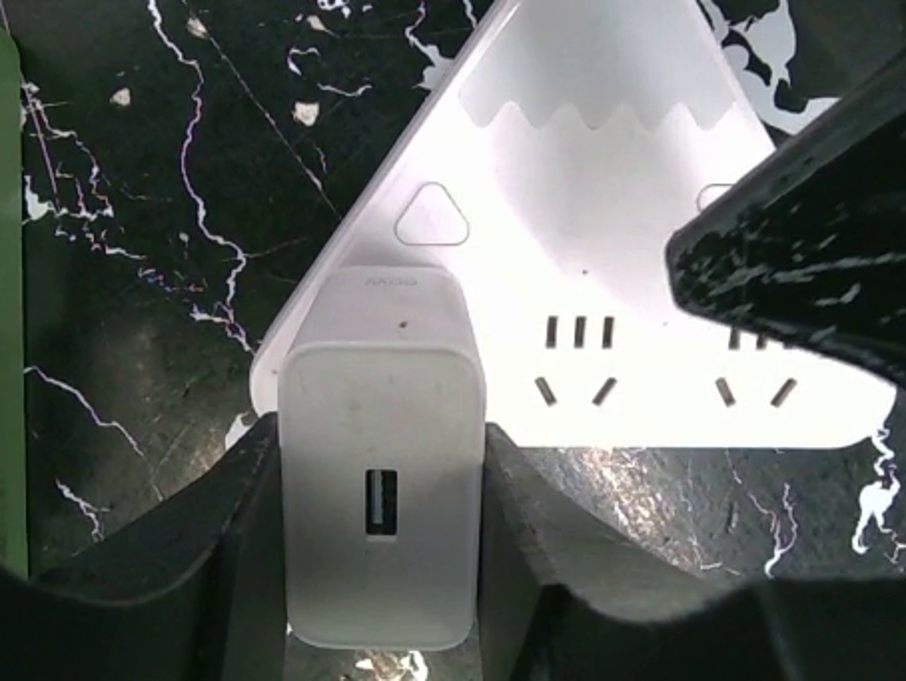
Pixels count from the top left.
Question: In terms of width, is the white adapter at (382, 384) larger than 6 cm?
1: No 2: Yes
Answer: 1: No

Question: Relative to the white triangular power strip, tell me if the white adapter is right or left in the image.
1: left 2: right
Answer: 1: left

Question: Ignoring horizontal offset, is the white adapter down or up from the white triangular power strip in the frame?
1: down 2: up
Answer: 1: down

